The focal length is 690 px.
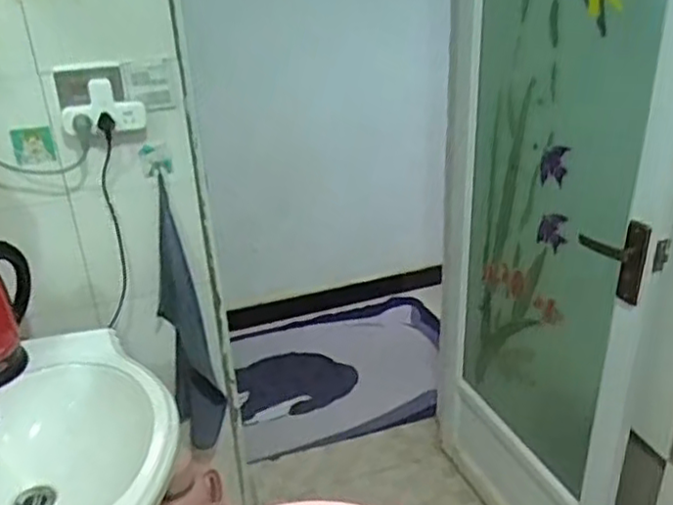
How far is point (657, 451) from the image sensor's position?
1.344 m

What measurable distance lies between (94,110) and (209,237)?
0.347 meters

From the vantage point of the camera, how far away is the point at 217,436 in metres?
1.605

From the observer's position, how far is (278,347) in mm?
2476

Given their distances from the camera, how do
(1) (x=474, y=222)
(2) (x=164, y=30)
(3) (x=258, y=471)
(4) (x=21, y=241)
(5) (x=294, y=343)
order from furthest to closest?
(5) (x=294, y=343), (3) (x=258, y=471), (1) (x=474, y=222), (4) (x=21, y=241), (2) (x=164, y=30)

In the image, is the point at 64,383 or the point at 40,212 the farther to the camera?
the point at 40,212

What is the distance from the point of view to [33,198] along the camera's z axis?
1.283m

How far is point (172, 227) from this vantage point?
1347 mm

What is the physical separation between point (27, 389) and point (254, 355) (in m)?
1.413

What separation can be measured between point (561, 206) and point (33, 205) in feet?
3.361

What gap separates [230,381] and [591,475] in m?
0.808

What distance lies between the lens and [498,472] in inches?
64.03

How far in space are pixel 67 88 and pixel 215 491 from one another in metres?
0.918

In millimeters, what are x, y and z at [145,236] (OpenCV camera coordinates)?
(-373, -31, 1346)

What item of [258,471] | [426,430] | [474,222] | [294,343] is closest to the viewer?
[474,222]

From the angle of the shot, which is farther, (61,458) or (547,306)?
(547,306)

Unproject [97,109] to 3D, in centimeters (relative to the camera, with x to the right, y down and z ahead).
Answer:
(-41.8, -25.0, 120.6)

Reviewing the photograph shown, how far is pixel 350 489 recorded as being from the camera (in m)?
1.832

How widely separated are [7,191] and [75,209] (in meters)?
0.122

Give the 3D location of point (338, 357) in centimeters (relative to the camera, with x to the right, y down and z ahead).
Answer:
(0.9, 37.4, 245.2)

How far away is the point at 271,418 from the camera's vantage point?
207.9 centimetres

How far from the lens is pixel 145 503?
0.953 m

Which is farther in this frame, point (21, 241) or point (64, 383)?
point (21, 241)
